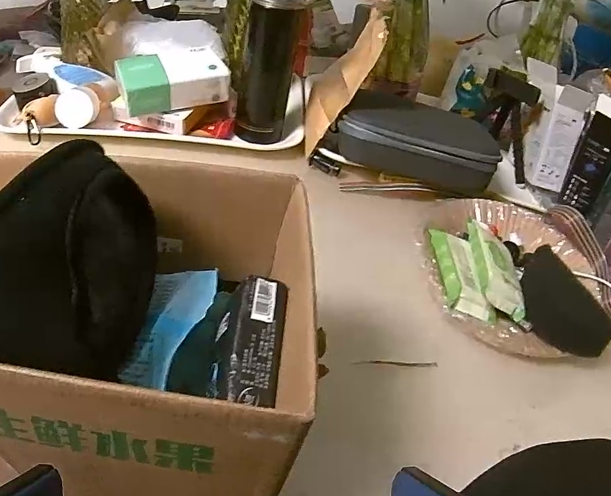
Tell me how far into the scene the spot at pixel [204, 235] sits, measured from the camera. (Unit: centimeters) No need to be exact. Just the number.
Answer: 32
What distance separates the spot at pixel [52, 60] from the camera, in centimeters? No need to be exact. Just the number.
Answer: 72
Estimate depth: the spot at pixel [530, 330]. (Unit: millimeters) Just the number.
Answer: 480
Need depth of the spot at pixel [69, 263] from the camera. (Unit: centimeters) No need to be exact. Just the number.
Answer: 19
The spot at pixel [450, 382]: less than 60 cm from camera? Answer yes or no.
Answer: Yes.
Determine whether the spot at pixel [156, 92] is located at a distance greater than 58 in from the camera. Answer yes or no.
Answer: No.
